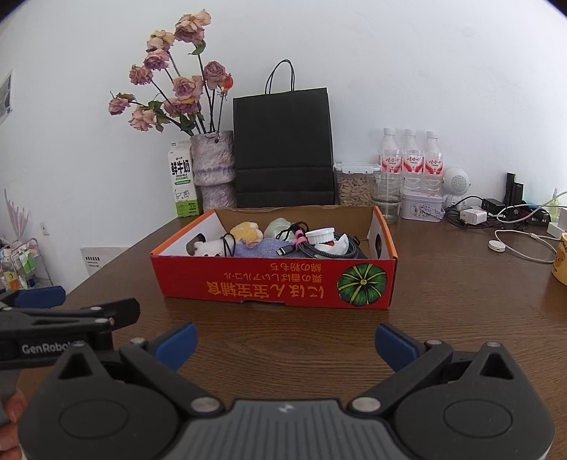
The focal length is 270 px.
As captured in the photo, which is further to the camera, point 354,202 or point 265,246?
point 354,202

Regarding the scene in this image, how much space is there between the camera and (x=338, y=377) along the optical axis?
22.8 cm

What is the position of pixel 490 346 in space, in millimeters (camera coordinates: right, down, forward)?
(71, 37, 67)

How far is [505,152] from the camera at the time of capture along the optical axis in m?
0.622

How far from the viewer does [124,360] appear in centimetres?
6.9

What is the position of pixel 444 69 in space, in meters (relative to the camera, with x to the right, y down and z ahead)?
(0.463, -0.488, 0.597)

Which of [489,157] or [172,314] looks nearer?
[172,314]

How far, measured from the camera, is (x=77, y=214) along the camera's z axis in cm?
108.7

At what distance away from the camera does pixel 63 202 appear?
1.086 metres

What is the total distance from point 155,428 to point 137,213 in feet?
3.644

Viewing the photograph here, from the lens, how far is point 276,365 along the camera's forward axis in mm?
251

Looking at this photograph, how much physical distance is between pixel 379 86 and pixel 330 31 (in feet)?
0.726

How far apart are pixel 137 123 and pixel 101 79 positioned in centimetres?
55.6

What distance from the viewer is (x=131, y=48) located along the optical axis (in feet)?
2.495

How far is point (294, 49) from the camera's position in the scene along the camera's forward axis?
0.680 m

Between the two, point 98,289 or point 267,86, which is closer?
point 98,289

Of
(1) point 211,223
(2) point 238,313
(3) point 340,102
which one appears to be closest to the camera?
(2) point 238,313

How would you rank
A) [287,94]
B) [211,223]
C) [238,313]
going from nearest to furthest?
[238,313] < [211,223] < [287,94]

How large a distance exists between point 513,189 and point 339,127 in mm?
580

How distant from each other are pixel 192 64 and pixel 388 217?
2.526 feet

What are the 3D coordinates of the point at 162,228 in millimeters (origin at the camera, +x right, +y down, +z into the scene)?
(-344, -9, 732)

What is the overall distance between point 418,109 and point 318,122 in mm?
310

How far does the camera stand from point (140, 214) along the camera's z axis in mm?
988
